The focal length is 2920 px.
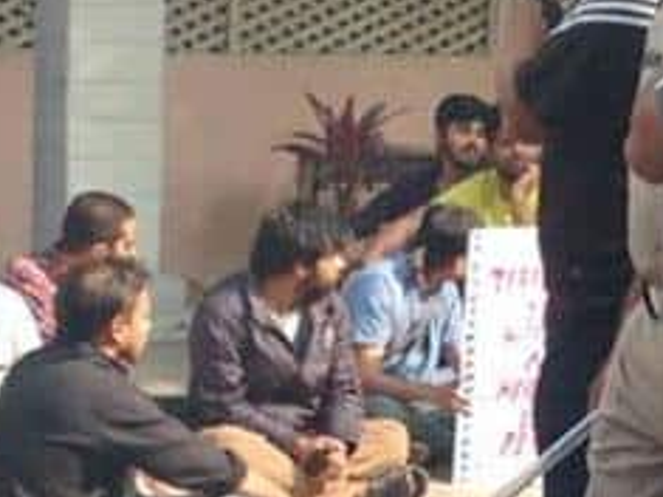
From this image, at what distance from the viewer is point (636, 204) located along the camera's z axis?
4.62 meters

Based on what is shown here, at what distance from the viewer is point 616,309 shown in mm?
5132

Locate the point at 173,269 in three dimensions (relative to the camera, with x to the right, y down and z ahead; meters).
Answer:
(-0.67, 0.09, 12.44)

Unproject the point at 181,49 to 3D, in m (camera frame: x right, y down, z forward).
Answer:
(-0.64, -0.85, 12.57)

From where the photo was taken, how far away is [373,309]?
948cm

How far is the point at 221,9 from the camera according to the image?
498 inches

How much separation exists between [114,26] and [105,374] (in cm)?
352

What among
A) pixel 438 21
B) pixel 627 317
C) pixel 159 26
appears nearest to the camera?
pixel 627 317

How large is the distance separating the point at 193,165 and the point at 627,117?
7.62m

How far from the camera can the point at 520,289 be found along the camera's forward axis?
890 cm

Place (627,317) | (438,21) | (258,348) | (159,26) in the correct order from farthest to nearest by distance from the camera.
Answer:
(438,21) > (159,26) > (258,348) > (627,317)

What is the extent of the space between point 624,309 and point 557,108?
38cm

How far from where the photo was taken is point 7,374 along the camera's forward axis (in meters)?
7.87

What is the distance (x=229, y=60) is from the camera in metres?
12.6

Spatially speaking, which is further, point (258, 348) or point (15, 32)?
point (15, 32)

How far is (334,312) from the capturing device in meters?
8.81

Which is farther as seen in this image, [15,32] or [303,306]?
[15,32]

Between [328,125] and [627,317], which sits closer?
[627,317]

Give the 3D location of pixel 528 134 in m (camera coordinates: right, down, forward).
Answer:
(0.35, -0.20, 5.16)

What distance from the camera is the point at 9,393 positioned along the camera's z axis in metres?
7.28

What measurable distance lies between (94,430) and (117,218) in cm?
150

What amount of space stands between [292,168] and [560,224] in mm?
7576

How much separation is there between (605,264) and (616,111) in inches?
11.3
